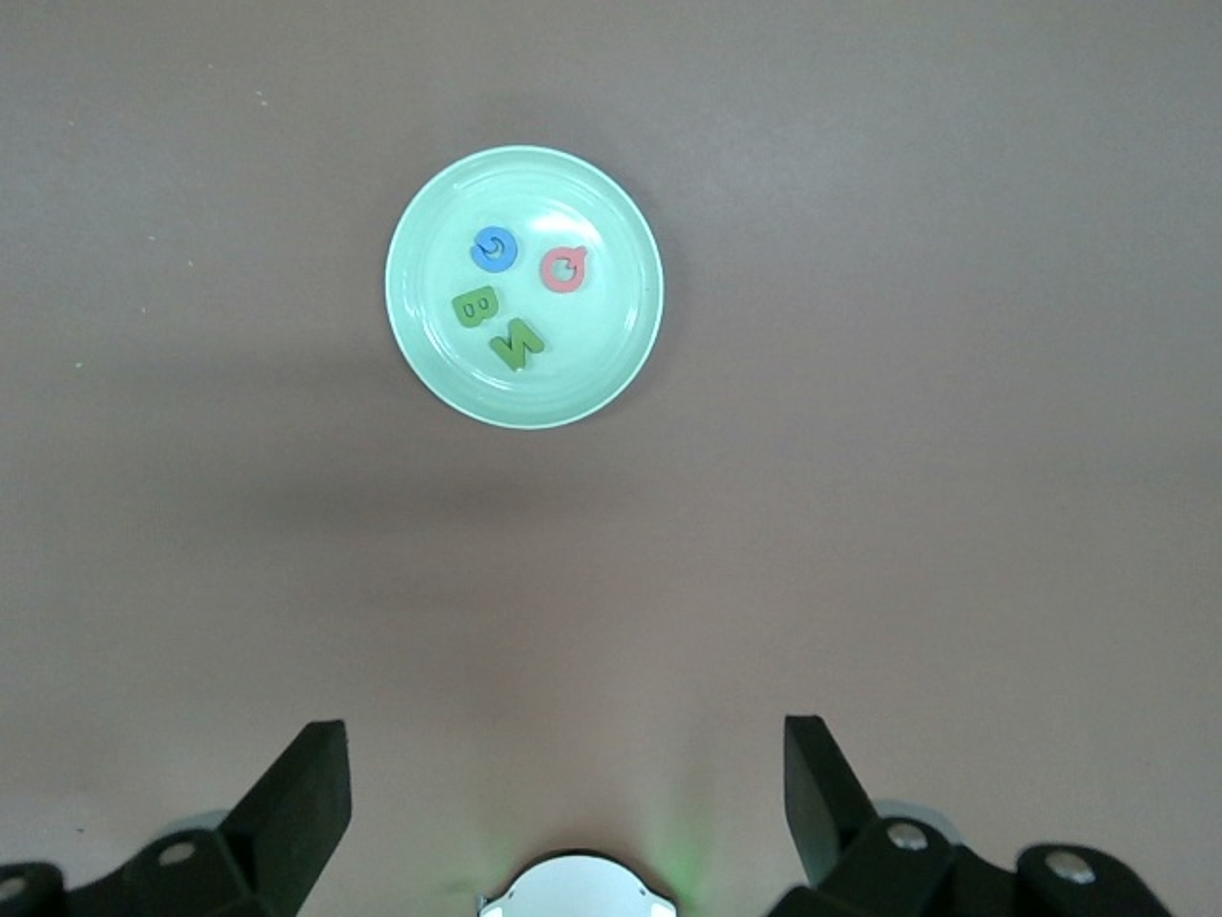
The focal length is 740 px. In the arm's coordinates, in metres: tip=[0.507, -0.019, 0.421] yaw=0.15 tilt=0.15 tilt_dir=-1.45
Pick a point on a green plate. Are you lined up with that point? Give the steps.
Green plate: at (611, 365)
Going straight down, the gripper lands at: (597, 397)
Gap right in the image ≈ 0.011 m
Gap up in the image ≈ 0.022 m
Image right, in the arm's axes = (cos(yaw), sin(yaw)) = (cos(0.15), sin(0.15)) = (0.989, 0.149)
Image up, in the arm's axes = (-sin(yaw), cos(yaw)) = (-0.149, 0.989)
Move = gap right × image right + gap up × image up = 0.011 × (0.989, 0.149) + 0.022 × (-0.149, 0.989) = (0.008, 0.023) m
New position = tip + move = (0.507, -0.019) + (0.008, 0.023) = (0.515, 0.004) m
Length of the move = √(0.008² + 0.023²) = 0.024 m
Lined up (within 0.02 m)? 0.024 ≥ 0.02, so no
